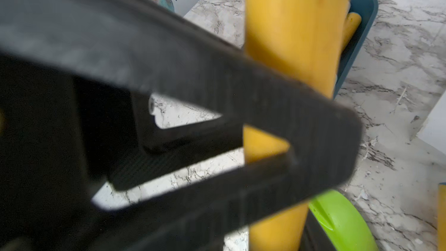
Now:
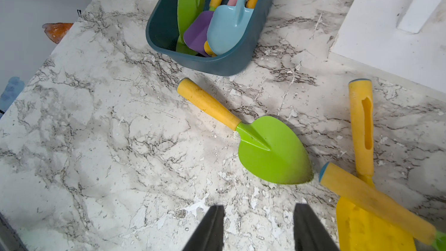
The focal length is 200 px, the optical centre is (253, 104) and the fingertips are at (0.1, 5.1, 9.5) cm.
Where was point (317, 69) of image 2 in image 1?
[396, 151]
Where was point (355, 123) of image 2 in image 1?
[445, 236]
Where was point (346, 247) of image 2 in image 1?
out of view
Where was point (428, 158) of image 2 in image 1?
out of view
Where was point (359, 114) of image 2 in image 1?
out of view
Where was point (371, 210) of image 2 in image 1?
out of view
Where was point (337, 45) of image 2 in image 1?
[425, 131]
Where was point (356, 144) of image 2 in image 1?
out of view
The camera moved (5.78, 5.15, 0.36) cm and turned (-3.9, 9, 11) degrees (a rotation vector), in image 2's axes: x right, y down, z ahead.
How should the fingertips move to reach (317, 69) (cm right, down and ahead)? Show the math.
In image 1: (396, 151)
Lens distortion: small, but non-square pixels can throw off triangulation
Depth by eye ≈ 28.4 cm
Right of the camera ≈ 9.1 cm
Down from the camera ≈ -4.6 cm
Offset = (right, down, depth) - fingertips = (9.1, -4.6, 28.4) - (0.1, 5.1, 9.5) = (9.0, -9.7, 18.9) cm
Would the fingertips close on that exact spot? no
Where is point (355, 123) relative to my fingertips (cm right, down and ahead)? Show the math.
In image 1: (445, 236)
Lens distortion: small, but non-square pixels can throw off triangulation
Depth by eye ≈ 22.8 cm
Right of the camera ≈ 11.6 cm
Down from the camera ≈ 2.0 cm
Offset = (right, down, depth) - fingertips = (11.6, 2.0, 22.8) - (0.1, 5.1, 9.5) = (11.5, -3.1, 13.3) cm
Would the fingertips close on that exact spot? no
